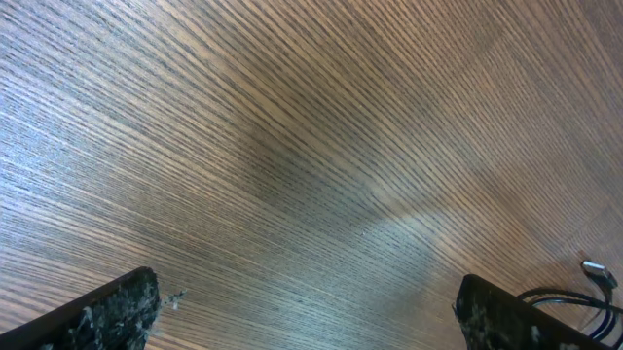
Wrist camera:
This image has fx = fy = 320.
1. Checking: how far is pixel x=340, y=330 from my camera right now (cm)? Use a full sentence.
Pixel x=340, y=330 sits 19.7cm from the camera.
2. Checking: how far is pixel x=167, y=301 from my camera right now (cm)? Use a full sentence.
Pixel x=167, y=301 sits 15.6cm from the camera.
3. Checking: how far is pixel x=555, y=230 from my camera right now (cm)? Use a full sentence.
Pixel x=555, y=230 sits 21.1cm from the camera.
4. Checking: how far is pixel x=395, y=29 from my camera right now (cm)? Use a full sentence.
Pixel x=395, y=29 sits 13.0cm from the camera.
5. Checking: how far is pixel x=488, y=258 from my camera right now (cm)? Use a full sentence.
Pixel x=488, y=258 sits 20.5cm from the camera.
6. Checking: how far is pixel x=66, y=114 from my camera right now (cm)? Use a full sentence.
Pixel x=66, y=114 sits 11.3cm from the camera.
